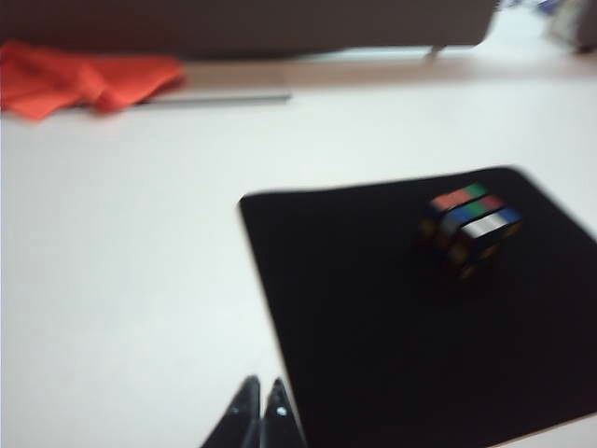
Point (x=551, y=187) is 0 in above the tabletop.
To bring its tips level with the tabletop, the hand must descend 8 in.
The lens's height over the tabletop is 12 in.
